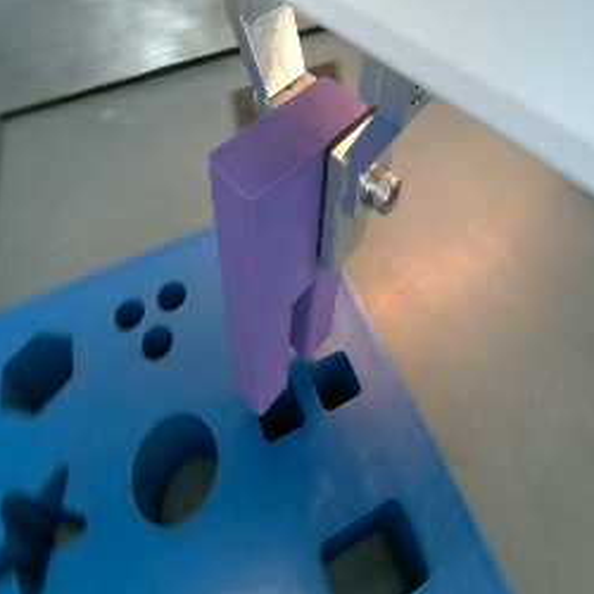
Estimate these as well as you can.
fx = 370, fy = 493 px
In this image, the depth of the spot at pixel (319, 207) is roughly 0.130 m.
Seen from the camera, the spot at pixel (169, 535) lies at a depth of 0.168 m.
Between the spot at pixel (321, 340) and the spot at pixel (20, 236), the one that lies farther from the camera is the spot at pixel (20, 236).
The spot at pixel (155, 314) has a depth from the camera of 0.227 m.
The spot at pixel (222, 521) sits 0.171 m from the camera.
